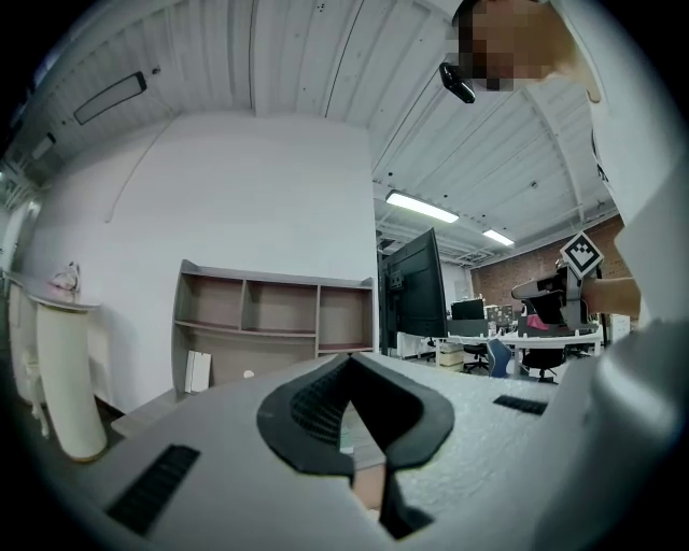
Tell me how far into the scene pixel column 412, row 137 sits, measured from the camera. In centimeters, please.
142.1
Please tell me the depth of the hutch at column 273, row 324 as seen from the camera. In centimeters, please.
71.6
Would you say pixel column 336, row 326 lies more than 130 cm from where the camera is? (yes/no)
no
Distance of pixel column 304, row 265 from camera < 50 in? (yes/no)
yes
